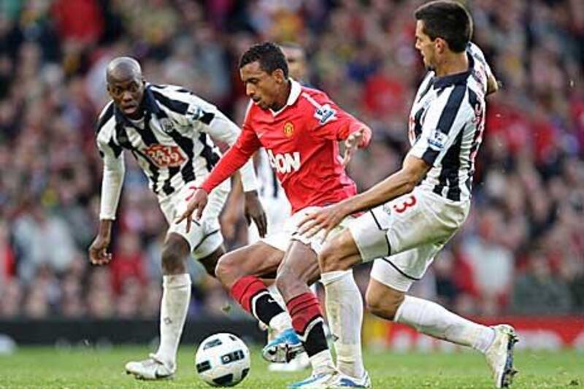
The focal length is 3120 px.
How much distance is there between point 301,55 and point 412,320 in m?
6.79

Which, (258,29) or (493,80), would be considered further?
(258,29)

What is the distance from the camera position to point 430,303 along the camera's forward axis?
65.9 feet

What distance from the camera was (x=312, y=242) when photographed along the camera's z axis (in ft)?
65.4

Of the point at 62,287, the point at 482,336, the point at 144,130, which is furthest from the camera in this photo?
the point at 62,287

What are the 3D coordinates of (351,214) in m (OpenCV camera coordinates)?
(0.35, 0.12, 18.33)

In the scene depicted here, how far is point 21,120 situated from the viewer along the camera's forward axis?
39281mm

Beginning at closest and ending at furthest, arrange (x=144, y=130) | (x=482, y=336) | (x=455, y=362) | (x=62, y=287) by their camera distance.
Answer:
(x=482, y=336) < (x=144, y=130) < (x=455, y=362) < (x=62, y=287)

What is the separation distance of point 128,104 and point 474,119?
176 inches

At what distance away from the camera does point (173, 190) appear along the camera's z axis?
2366 cm

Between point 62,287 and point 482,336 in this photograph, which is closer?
point 482,336

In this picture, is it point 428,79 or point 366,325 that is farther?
point 366,325

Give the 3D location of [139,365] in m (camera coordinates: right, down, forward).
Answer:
(-1.10, 1.24, 22.56)

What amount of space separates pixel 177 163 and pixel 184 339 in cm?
1372

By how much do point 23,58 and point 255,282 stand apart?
20591mm

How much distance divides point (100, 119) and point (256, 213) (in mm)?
1397

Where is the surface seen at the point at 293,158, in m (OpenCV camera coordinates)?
(0.01, -0.24, 20.36)

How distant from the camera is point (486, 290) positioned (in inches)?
1508

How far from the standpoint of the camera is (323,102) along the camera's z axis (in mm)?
20391

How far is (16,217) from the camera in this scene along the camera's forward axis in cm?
3700

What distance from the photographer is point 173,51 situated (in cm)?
4075

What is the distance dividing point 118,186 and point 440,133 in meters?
6.04

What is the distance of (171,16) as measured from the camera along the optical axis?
137 feet
